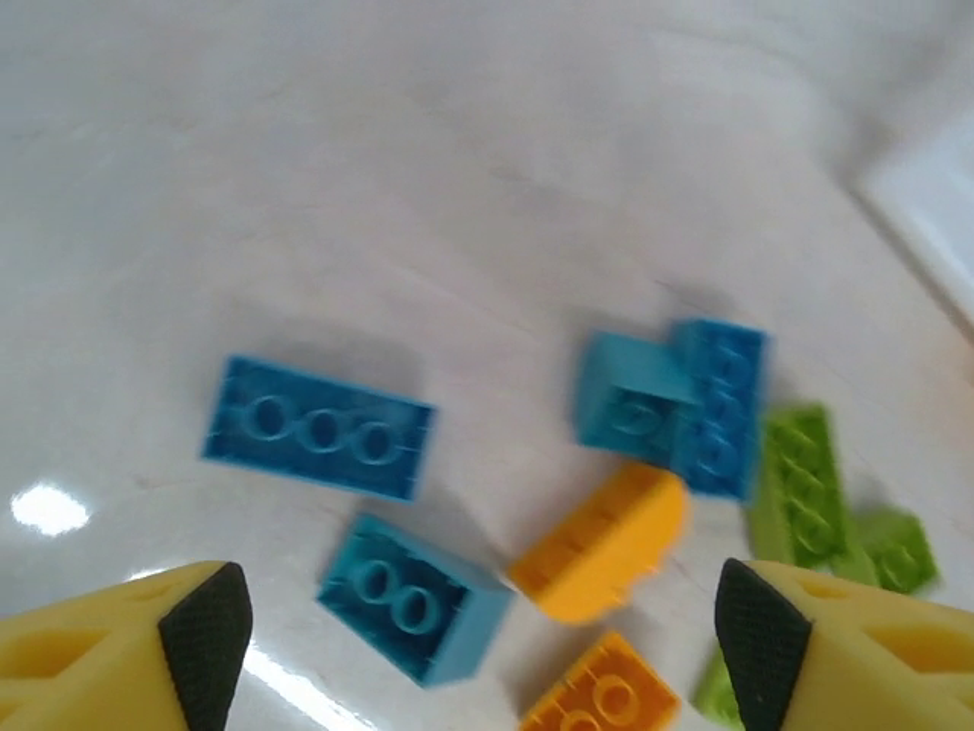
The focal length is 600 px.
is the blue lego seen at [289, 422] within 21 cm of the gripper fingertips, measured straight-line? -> yes
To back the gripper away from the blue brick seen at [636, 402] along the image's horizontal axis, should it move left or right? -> left
